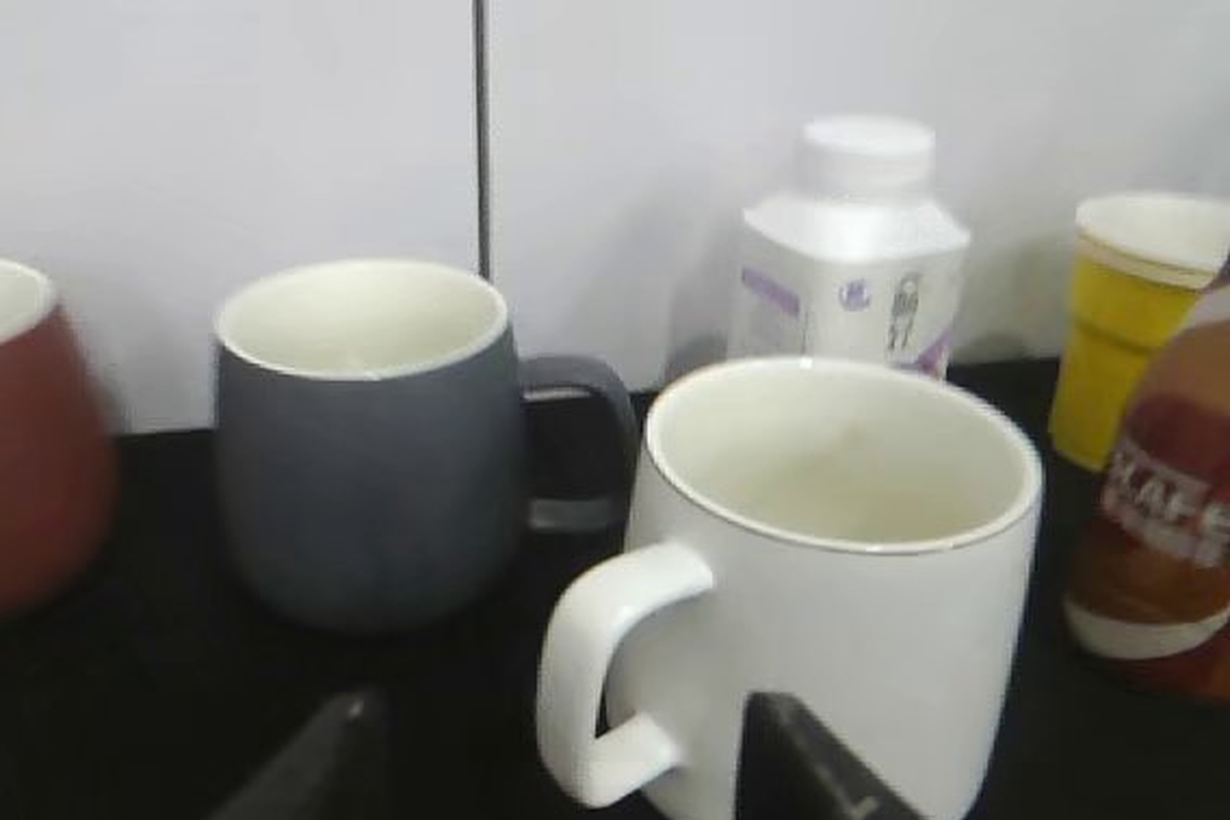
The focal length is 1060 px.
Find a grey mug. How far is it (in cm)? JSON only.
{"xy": [371, 377], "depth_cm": 25.6}
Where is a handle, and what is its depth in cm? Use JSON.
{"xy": [626, 589], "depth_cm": 20.0}
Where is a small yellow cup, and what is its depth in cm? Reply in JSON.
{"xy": [1150, 247], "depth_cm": 34.8}
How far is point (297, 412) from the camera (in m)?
0.260
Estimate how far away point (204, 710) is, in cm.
27.3
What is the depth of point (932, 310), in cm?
31.8
